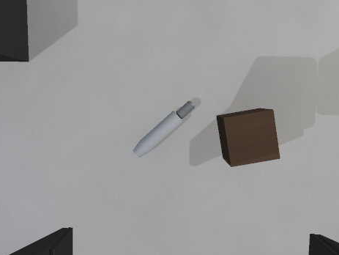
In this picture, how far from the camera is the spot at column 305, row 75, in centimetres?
Roughly 19.6cm from the viewpoint.

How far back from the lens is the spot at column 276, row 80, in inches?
Maybe 7.7in.

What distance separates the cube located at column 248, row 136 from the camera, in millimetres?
Roughly 173mm.

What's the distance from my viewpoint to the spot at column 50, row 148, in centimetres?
It's 19.9cm away.

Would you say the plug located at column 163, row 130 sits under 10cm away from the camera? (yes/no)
No.

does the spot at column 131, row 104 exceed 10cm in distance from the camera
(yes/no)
Yes.

